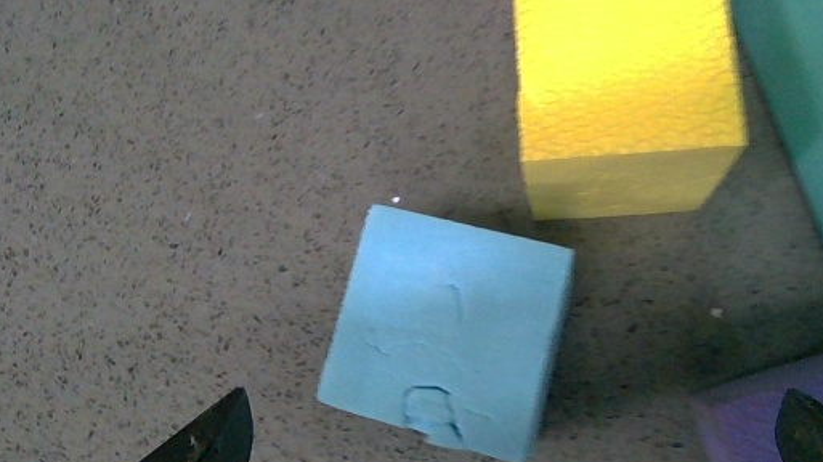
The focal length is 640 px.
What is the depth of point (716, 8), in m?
0.172
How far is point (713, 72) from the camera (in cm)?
16.9
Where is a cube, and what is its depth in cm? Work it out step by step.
Location: (629, 98)
Edges: (519, 103), (739, 77)
Apparent size = sqrt((739 - 519)^2 + (103 - 77)^2) = 222 px
Physical size: about 5.8 cm
Distance from the camera = focal length * physical size / apparent size = 640 * 5.8 / 222 = 16.7 cm
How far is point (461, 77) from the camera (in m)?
0.249
